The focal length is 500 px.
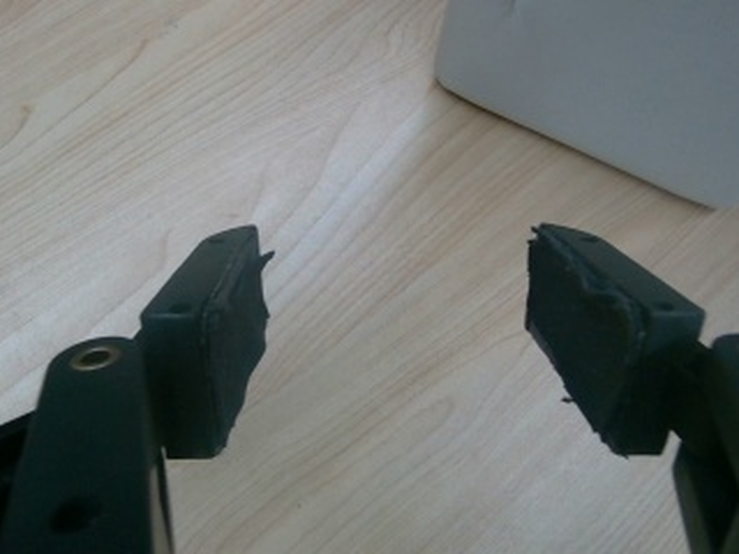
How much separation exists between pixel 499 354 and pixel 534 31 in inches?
5.00

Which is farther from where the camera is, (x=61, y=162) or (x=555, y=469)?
(x=61, y=162)

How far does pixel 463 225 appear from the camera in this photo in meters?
0.226

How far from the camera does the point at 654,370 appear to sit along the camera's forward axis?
0.076m

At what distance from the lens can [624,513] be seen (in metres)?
0.192

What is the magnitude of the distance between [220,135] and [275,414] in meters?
0.129

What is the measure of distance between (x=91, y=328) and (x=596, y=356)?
188mm

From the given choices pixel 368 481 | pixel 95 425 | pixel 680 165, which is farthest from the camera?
pixel 680 165

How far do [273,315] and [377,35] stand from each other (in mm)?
156

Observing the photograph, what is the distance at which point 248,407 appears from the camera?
0.633ft

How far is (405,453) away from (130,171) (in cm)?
16.9

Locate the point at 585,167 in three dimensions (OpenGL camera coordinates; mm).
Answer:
(104, 53, -242)

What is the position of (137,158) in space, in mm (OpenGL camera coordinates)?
(-105, 54, -224)

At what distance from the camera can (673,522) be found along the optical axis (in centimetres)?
19.1

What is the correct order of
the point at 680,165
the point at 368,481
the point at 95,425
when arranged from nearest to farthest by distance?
the point at 95,425 → the point at 368,481 → the point at 680,165

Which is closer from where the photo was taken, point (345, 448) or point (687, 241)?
point (345, 448)

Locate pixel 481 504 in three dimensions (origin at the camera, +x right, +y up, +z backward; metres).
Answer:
(0.042, -0.086, -0.189)

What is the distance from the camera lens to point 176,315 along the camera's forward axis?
0.074m

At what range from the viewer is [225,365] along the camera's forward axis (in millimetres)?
81

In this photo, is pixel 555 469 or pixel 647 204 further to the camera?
pixel 647 204

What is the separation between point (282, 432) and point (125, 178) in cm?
13.1

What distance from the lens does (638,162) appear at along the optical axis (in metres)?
0.227

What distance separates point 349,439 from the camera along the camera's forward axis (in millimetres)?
192
